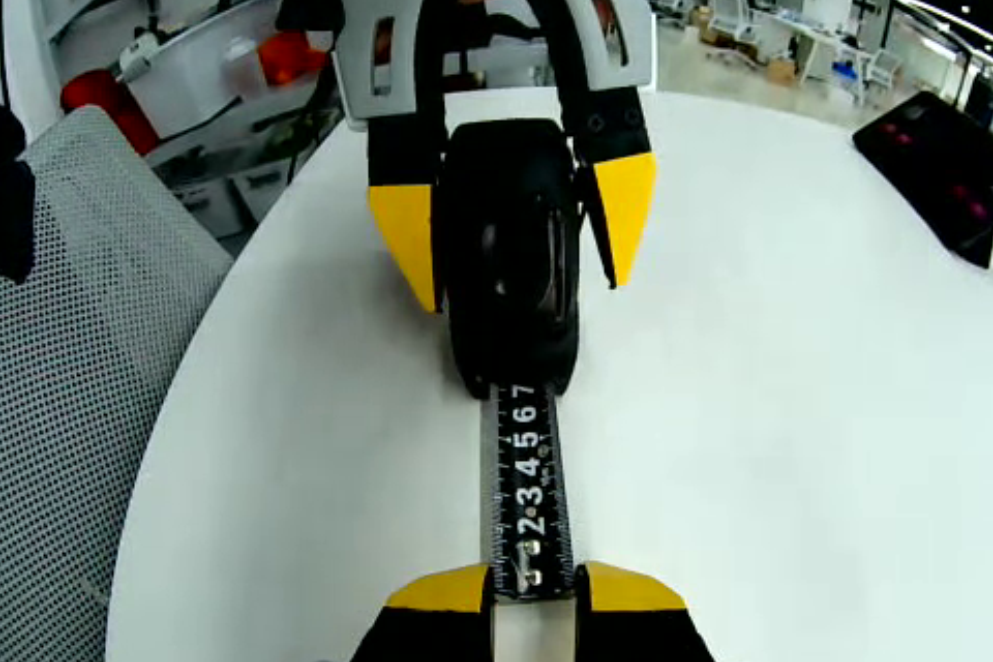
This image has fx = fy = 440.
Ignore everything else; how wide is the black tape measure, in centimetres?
2
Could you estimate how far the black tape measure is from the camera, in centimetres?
13
